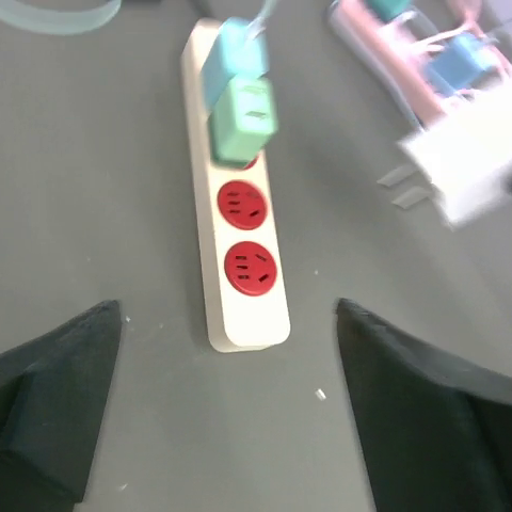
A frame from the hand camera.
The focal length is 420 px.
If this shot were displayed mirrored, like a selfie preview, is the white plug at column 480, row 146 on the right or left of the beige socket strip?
left

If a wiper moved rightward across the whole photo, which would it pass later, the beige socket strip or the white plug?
the white plug

